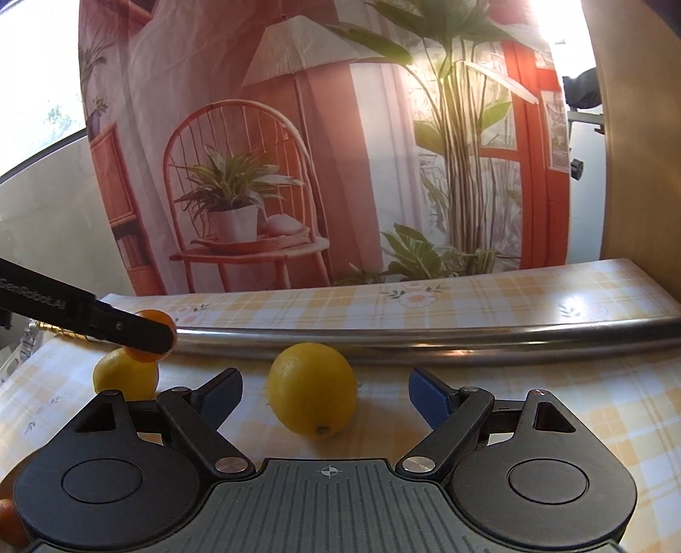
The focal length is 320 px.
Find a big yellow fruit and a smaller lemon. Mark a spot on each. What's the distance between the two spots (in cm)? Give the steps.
Big yellow fruit: at (310, 381), depth ≈ 16.6 cm
Smaller lemon: at (117, 371), depth ≈ 21.0 cm
Offset in the image plane ≈ 16.0 cm
Depth offset = 21.0 - 16.6 = 4.4 cm
Total distance = sqrt(offset in the image plane^2 + depth offset^2) = sqrt(16.0^2 + 4.4^2) = 16.6 cm
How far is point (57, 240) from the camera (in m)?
0.92
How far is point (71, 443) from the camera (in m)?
0.05
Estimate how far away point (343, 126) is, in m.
0.53
